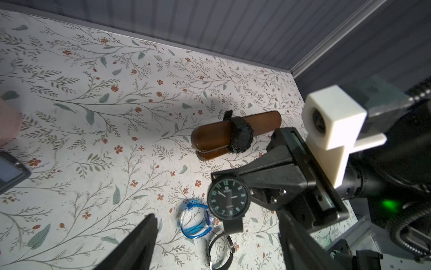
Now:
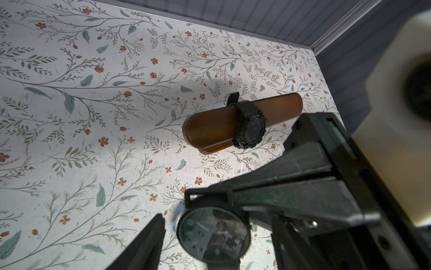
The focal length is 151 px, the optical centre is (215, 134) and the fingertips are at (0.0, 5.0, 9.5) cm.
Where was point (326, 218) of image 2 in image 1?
[288, 185]
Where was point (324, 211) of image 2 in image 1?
[287, 181]
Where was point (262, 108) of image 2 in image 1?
[250, 122]
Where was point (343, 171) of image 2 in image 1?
[298, 160]
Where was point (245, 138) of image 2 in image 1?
[237, 144]
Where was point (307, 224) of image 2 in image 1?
[281, 193]
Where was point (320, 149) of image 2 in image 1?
[286, 149]
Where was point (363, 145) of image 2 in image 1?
[310, 146]
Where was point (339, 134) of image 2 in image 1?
[298, 140]
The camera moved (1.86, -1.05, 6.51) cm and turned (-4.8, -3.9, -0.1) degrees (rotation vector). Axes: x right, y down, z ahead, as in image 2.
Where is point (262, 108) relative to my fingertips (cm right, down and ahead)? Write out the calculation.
In image 1: (250, 122)
Lens distortion: small
Corrected for the turn = (250, 122) rotated by (4.8, 3.9, 0.1) degrees = (261, 109)
Parallax in x = 261 − 262 = -1 px, too small to triangulate
Depth by eye ≈ 24.3 cm
Right of the camera ≈ 7.7 cm
Down from the camera ≈ -4.0 cm
Offset = (right, down, depth) − fingertips = (7.7, -4.0, 24.3) − (0.0, 5.0, 9.5) = (7.7, -9.0, 14.8) cm
Is that point where the fingertips would close? no
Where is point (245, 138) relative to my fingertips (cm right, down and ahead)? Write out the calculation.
In image 1: (237, 144)
Lens distortion: small
Corrected for the turn = (237, 144) rotated by (4.8, 3.9, 0.1) degrees = (248, 131)
Parallax in y = 131 − 138 = -7 px, too small to triangulate
Depth by eye ≈ 21.4 cm
Right of the camera ≈ 4.3 cm
Down from the camera ≈ 0.4 cm
Offset = (right, down, depth) − fingertips = (4.3, 0.4, 21.4) − (0.0, 5.0, 9.5) = (4.3, -4.6, 11.9) cm
Is that point where the fingertips would close? no
